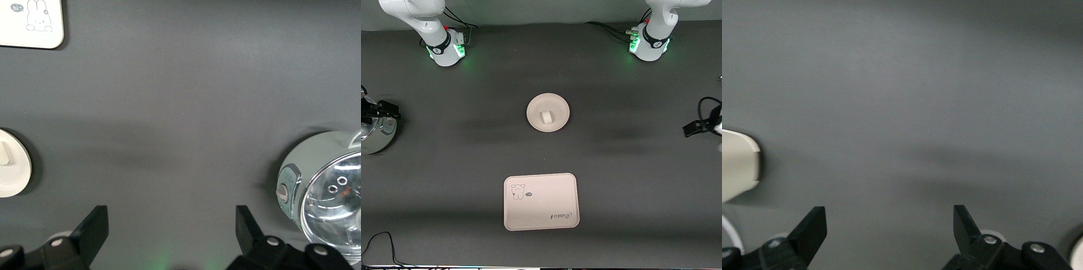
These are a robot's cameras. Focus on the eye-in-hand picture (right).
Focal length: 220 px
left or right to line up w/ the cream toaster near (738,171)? I'm going with left.
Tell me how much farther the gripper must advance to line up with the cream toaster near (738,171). Around 10.4 in forward.
